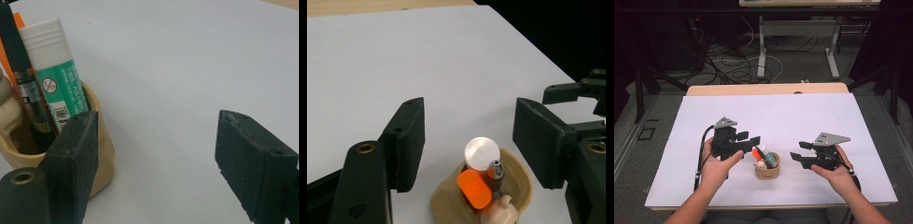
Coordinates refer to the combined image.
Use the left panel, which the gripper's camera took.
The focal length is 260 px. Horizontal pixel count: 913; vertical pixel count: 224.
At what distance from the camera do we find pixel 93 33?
38.1 cm

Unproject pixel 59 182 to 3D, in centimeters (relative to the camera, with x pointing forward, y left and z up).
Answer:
(7.0, 2.4, -1.9)

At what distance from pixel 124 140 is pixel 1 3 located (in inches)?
5.62

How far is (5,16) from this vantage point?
0.15 metres

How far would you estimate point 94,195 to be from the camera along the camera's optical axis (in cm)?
20.2

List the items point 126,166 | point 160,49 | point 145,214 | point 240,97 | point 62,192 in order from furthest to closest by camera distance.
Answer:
point 160,49, point 240,97, point 126,166, point 145,214, point 62,192

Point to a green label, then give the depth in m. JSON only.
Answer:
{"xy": [57, 73], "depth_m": 0.157}

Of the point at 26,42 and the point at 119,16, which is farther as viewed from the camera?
the point at 119,16

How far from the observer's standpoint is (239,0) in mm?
425

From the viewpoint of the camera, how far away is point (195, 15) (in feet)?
1.31

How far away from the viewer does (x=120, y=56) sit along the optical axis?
33.5 centimetres

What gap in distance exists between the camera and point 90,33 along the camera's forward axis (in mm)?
382

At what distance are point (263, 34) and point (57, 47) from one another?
288mm

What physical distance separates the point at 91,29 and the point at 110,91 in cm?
14.9

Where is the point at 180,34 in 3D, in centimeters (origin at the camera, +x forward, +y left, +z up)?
(36.3, -4.2, 10.6)

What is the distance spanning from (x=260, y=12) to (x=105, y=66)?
9.57 inches

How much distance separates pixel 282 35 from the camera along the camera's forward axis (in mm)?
347

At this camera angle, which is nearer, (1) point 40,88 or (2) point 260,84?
(1) point 40,88
